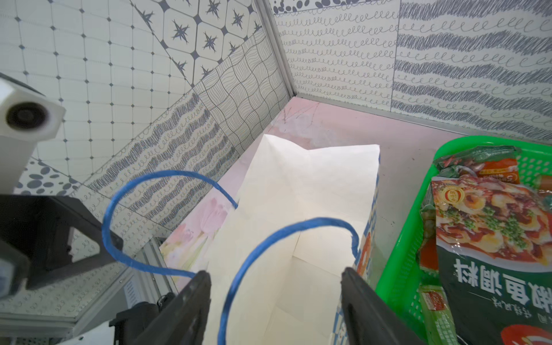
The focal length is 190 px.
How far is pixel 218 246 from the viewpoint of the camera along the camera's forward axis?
0.688ft

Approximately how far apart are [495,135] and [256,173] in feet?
1.84

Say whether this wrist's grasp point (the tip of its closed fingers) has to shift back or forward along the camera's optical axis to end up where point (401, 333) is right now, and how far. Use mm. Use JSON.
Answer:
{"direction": "back", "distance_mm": 36}

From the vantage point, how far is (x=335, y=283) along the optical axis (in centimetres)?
36.3

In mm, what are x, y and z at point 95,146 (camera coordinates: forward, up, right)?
(456, 48, -422)

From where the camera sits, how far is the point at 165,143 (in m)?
0.56

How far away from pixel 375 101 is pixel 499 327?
530 mm

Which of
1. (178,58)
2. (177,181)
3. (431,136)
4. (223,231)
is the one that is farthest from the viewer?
(177,181)

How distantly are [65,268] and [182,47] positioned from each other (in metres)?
0.52

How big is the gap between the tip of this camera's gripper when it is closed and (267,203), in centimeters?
17.6

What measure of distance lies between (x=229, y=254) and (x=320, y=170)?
14.3 cm

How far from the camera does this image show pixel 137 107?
48.5 centimetres

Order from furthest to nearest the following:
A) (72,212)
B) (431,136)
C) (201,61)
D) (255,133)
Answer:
1. (255,133)
2. (201,61)
3. (431,136)
4. (72,212)

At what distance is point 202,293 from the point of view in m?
0.08

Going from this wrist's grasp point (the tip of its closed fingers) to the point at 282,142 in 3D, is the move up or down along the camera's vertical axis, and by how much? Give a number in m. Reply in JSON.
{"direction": "up", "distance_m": 0.083}

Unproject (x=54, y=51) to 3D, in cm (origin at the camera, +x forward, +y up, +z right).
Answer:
(36.5, 20.7, -41.6)

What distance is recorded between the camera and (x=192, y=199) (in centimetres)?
69.1

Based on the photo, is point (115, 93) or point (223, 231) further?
point (115, 93)

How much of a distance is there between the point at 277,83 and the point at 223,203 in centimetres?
48.8

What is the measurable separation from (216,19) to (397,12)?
450 millimetres

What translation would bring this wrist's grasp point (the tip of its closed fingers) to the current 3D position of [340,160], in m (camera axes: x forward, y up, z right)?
(0.124, 0.060, 0.076)

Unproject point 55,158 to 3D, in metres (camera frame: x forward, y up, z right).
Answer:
(0.417, 0.020, -0.472)

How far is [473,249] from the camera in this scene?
244 millimetres

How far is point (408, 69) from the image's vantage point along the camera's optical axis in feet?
1.54

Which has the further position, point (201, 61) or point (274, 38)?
point (274, 38)

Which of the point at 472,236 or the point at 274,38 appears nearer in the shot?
the point at 472,236

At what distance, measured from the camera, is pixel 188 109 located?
0.57 meters
